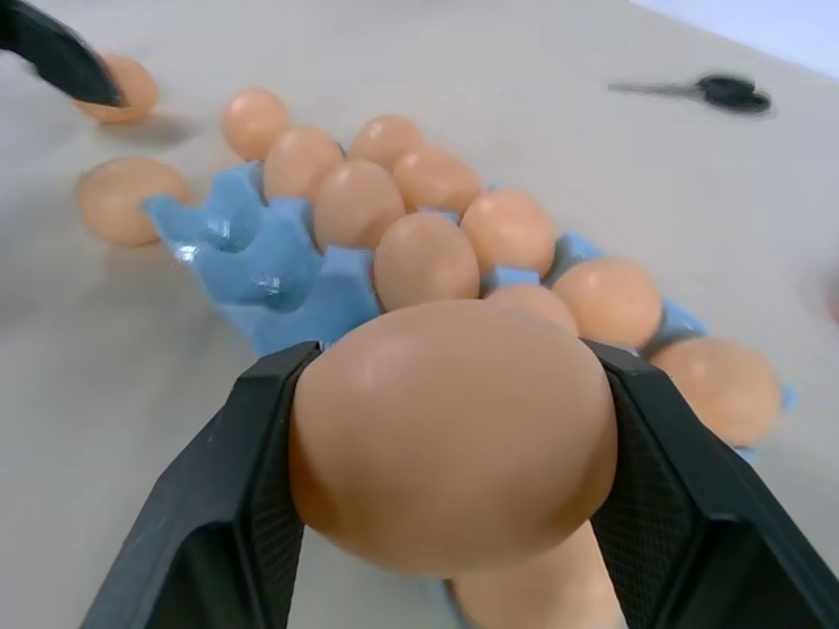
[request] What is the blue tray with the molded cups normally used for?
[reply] Holding and protecting eggs
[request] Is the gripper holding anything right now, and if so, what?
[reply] Yes, a brown egg
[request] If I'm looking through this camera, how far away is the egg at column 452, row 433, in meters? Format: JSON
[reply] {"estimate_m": 0.068}
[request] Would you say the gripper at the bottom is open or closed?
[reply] Closed around an object, not fully shut
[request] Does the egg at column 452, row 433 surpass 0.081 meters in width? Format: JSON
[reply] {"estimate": false}
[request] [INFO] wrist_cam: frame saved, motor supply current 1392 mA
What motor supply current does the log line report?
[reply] The log line reports a motor supply current of 1392 mA.
